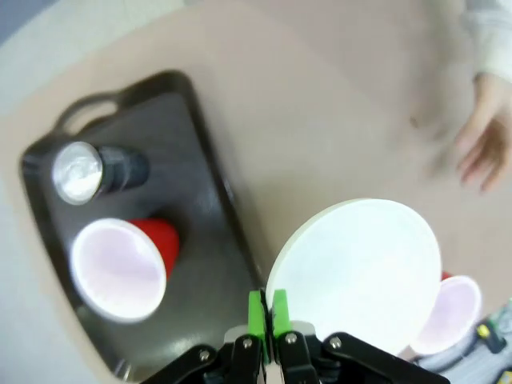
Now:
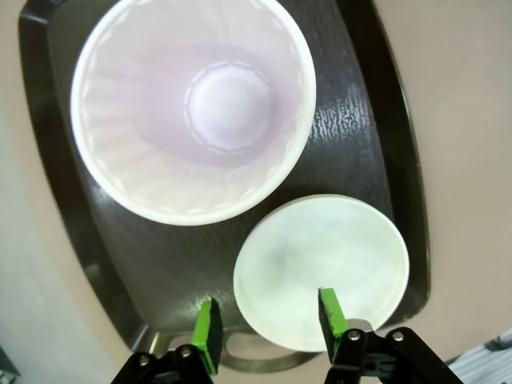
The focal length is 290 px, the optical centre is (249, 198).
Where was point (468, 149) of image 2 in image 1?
hidden
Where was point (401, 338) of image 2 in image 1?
on the gripper
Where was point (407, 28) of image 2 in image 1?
[237, 175]
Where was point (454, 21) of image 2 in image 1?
[282, 155]
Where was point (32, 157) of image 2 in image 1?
[24, 261]
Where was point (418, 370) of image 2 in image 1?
on the gripper
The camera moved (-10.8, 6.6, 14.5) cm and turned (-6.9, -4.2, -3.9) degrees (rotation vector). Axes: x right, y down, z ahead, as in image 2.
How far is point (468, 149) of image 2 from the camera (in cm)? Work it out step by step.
Match in image 1: hidden, so can't triangulate
Depth ~ 20.0 cm
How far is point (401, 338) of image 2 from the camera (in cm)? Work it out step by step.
Match in image 1: it moves with the camera, so can't triangulate
Depth ~ 8.5 cm
